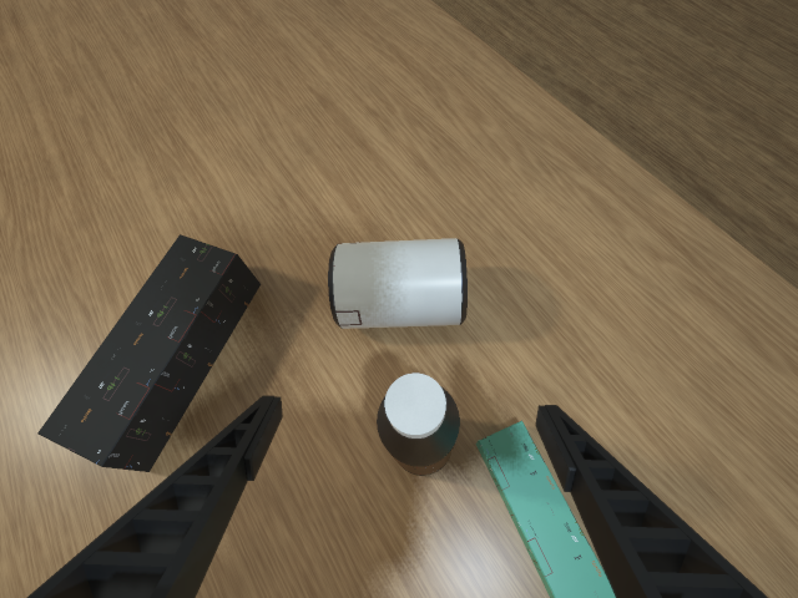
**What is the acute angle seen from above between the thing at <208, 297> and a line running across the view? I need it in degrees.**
68

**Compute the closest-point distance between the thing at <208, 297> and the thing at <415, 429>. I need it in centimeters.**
17.6

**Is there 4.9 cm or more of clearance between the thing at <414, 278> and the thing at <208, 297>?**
Yes

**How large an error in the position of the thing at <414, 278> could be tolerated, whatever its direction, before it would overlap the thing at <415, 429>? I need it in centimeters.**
6.6

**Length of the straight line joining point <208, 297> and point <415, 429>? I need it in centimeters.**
23.2

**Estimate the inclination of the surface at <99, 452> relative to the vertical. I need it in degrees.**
89

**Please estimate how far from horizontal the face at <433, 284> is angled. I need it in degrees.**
30

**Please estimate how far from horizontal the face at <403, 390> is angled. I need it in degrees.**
0

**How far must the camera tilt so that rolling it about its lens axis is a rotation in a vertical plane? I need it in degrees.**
64

